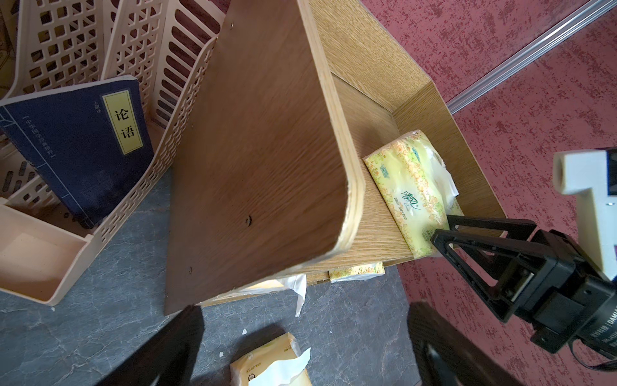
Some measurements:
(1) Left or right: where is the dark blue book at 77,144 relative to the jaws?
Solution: left
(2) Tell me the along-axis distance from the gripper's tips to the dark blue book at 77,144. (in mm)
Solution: around 200 millimeters
